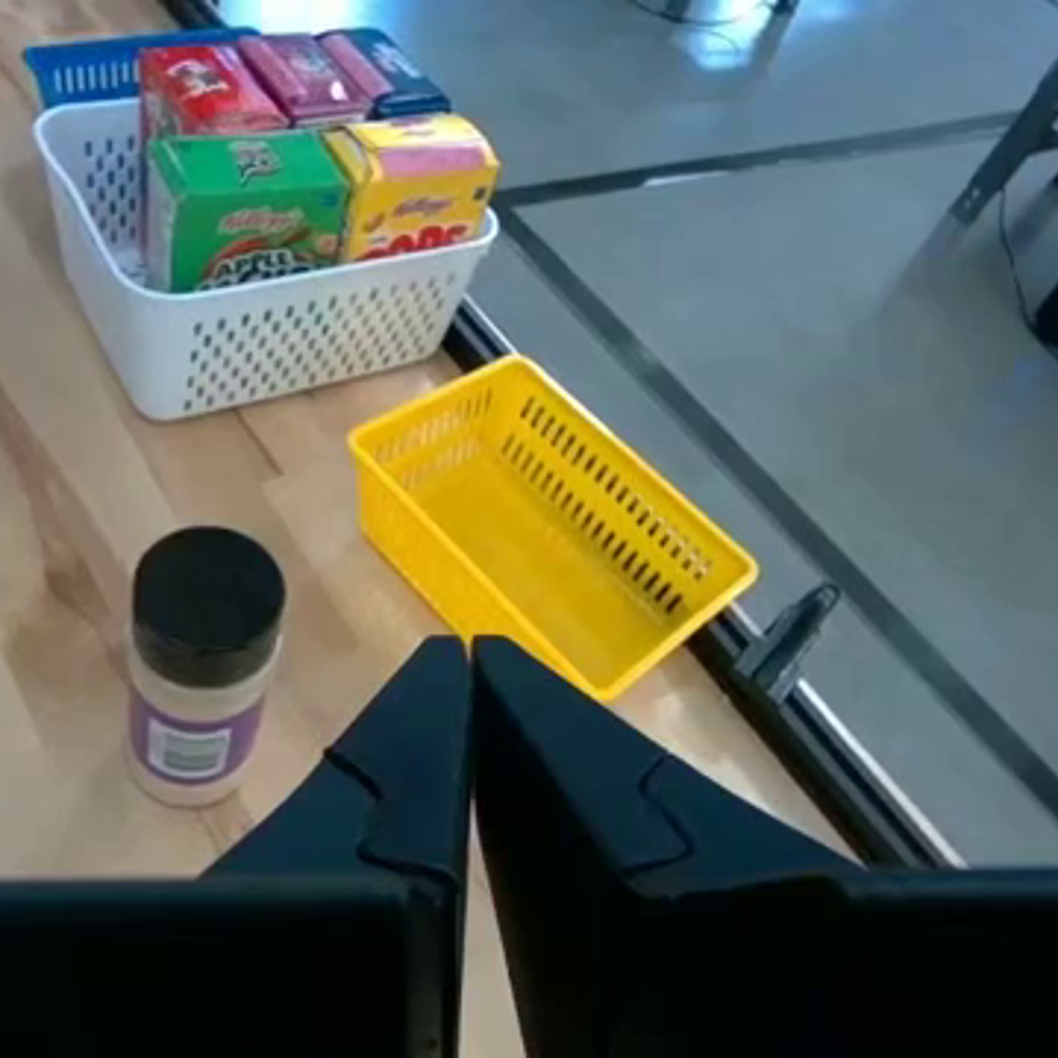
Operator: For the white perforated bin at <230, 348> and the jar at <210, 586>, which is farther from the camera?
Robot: the white perforated bin
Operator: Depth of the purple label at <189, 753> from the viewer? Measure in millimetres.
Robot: around 319 millimetres
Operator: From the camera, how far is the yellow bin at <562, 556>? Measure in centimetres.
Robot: around 45.5 centimetres
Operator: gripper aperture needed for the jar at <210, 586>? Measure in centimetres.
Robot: around 4.4 centimetres
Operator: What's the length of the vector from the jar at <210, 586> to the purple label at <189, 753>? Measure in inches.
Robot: around 2.8 inches
